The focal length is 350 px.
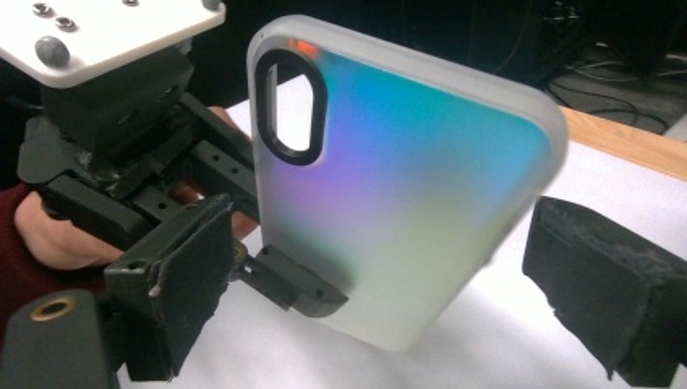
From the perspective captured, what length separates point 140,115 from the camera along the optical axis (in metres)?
0.146

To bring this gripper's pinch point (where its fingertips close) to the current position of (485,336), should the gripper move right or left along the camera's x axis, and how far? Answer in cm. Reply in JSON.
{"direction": "right", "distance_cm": 8.9}

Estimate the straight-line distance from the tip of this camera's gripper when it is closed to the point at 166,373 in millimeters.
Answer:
68

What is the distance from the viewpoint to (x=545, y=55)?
1552 mm

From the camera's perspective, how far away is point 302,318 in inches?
10.58

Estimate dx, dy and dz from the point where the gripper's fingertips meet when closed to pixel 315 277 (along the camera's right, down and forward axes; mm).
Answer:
(-20, 29, 35)

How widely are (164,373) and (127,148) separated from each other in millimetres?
115

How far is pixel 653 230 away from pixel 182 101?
0.354m

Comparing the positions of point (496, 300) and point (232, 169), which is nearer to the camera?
point (232, 169)

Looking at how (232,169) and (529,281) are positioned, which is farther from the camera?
(529,281)

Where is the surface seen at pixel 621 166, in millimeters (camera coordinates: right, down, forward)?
(270, -26, 339)

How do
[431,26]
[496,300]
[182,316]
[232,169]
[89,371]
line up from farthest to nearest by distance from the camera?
[431,26] → [496,300] → [232,169] → [182,316] → [89,371]

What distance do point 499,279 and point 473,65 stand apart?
1.433m

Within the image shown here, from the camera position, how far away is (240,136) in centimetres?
17.6

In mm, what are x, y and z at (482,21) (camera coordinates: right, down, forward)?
(544, -669, 1368)

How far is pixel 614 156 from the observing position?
0.381m

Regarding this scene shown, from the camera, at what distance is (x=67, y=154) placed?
0.138m

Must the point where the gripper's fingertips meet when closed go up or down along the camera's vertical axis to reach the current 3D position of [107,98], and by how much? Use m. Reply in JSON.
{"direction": "up", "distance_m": 0.042}

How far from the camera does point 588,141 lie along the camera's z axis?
402 millimetres

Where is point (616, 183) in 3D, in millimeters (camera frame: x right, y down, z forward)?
(253, -8, 323)

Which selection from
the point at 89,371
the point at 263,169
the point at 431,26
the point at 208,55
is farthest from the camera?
the point at 431,26

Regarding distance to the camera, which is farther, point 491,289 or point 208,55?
point 208,55

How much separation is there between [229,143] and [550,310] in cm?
24.0

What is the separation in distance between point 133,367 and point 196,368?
0.714ft

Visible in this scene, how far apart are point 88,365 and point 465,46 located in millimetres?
1616

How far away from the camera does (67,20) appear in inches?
4.24

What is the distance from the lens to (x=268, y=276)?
0.476ft
